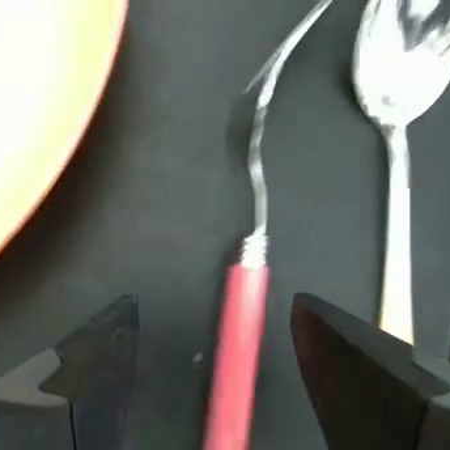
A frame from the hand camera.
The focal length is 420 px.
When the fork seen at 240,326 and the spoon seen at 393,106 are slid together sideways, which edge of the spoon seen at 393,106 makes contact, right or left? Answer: left
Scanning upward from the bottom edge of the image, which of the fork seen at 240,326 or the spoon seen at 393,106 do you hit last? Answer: the spoon
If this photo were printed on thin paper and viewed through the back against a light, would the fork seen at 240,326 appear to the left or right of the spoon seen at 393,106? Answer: right
